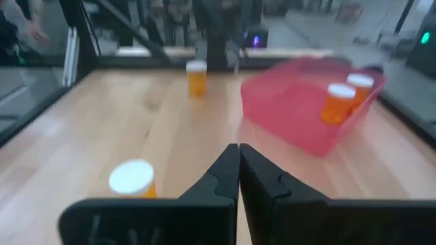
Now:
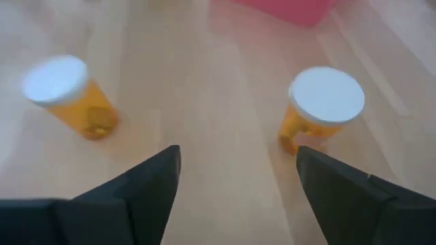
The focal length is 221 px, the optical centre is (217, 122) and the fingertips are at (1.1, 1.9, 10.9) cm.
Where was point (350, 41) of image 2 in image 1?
[353, 173]
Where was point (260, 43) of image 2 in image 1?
[278, 163]
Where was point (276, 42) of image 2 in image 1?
[290, 164]
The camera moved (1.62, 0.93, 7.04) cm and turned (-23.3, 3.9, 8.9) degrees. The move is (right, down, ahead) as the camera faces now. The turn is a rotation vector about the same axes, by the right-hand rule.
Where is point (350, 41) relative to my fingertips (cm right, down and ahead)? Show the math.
Same point in image 1: (353, 173)
Lens distortion: small, but the point shifts too little to triangulate reliably
Depth: about 26.6 cm
Right of the camera: about 16.2 cm
Down from the camera: about -9.9 cm
Offset = (right, down, depth) - fingertips = (16.2, -9.9, 26.6) - (1.1, 1.9, 10.9) = (15.1, -11.8, 15.7) cm
Between the fingers? no
